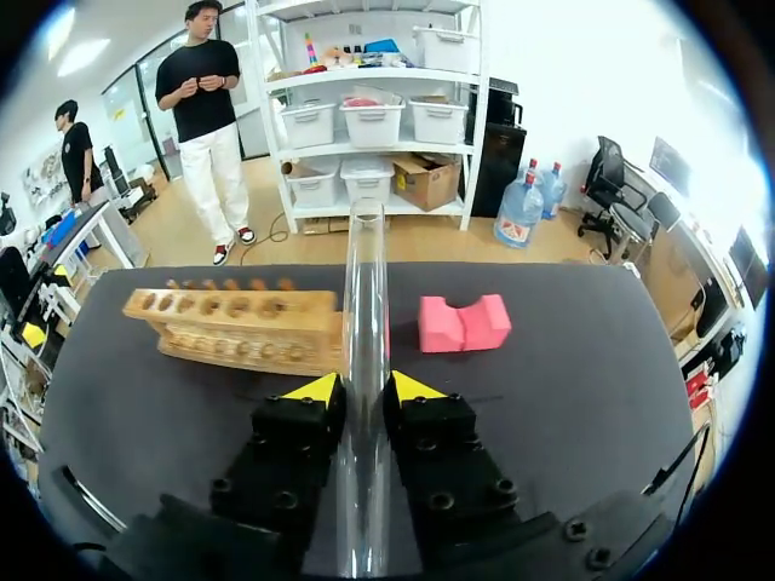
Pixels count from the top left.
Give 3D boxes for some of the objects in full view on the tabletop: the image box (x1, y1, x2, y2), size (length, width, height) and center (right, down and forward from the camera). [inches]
- pink foam block: [419, 294, 511, 352]; [3.4, 1.6, 1.6]; [2.9, 1.4, 9.6] in

